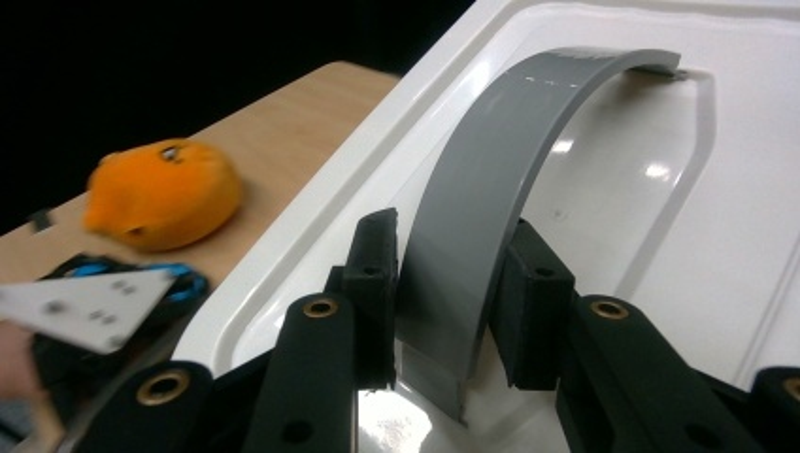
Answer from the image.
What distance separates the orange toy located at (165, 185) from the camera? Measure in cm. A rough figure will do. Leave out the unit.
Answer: 39
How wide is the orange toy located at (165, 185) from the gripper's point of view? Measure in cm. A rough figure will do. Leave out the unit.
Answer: 10
